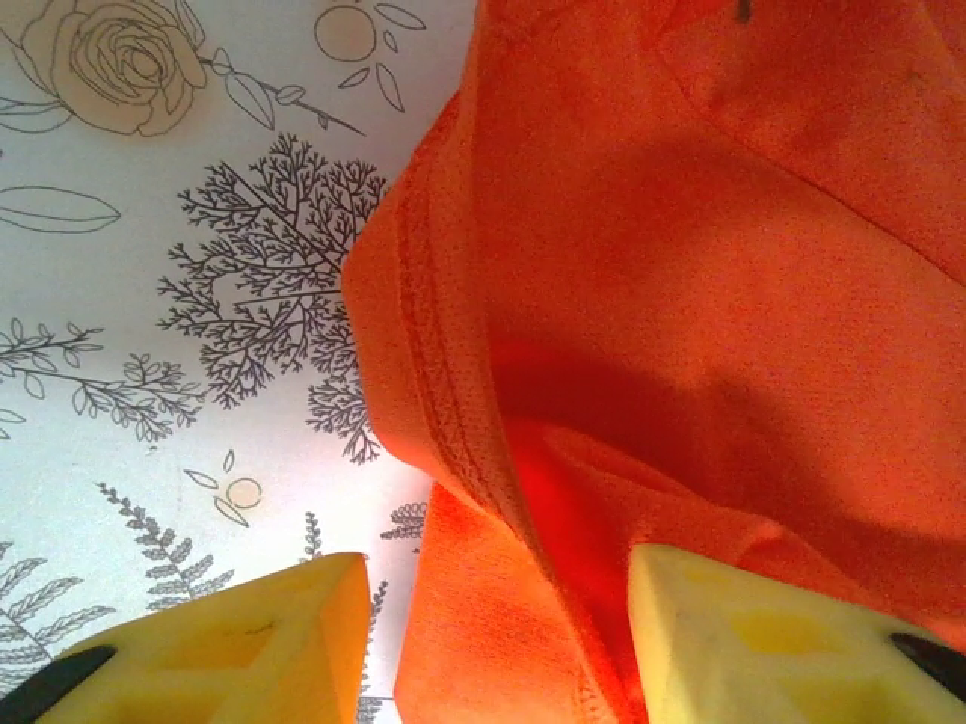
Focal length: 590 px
In the end effector frame, what up/down move lines me up with the orange cloth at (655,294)?
Up 2.3 centimetres
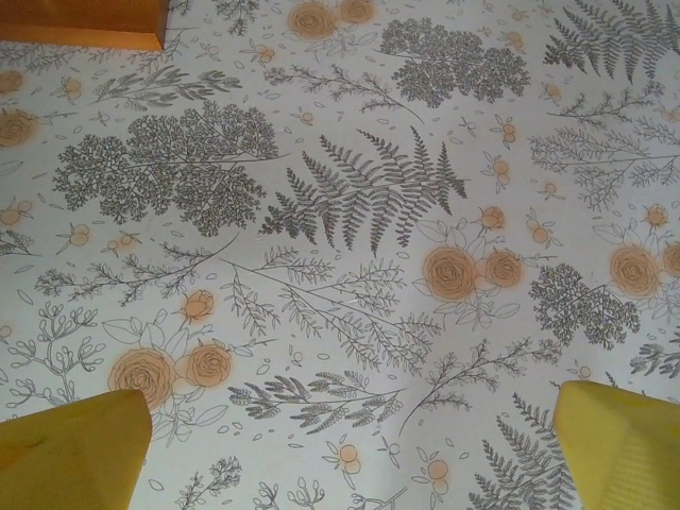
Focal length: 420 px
In the end effector frame, what up/down move lines me up with the orange wooden board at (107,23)?
Up 9.4 centimetres
